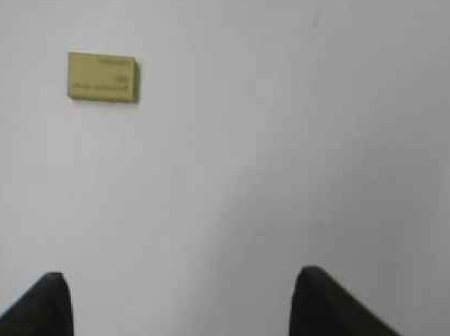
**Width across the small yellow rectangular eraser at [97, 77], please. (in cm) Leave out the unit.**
2.1

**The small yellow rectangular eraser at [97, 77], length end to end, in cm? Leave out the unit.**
3.2

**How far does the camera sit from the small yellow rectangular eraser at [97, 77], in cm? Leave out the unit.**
25.3

